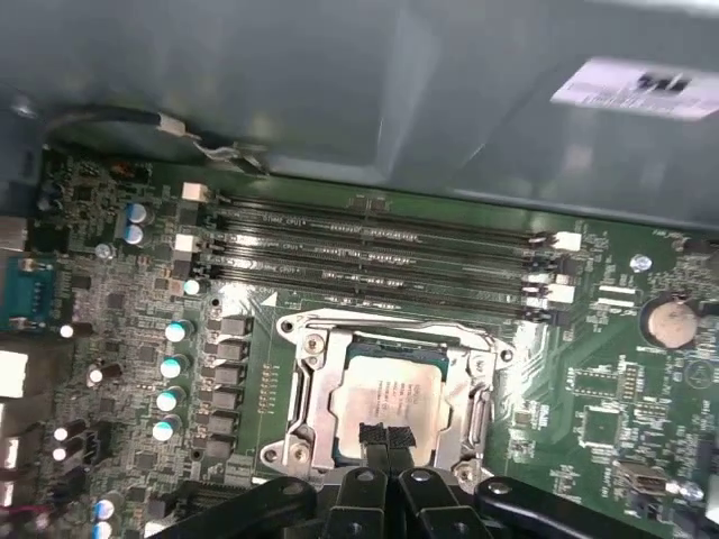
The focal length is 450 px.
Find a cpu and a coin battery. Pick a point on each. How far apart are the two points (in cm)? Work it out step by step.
Cpu: at (388, 395), depth ≈ 18.5 cm
Coin battery: at (673, 323), depth ≈ 18.7 cm
Offset across the image ≈ 12.5 cm
Depth offset = 18.7 − 18.5 = 0.2 cm
Straight-line distance = √(offset across the image² + depth offset²) = √(12.5² + 0.2²) = 12.5 cm
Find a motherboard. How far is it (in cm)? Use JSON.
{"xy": [607, 405], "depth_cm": 19.3}
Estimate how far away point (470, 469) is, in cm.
18.6
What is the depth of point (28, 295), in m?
0.184
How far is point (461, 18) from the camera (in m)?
0.068
